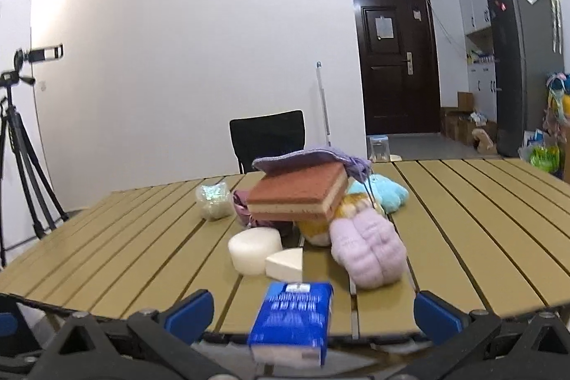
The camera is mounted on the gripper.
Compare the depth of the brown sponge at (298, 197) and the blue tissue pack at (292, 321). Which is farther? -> The farther one is the brown sponge.
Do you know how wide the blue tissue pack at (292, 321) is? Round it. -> About 0.05 m across.
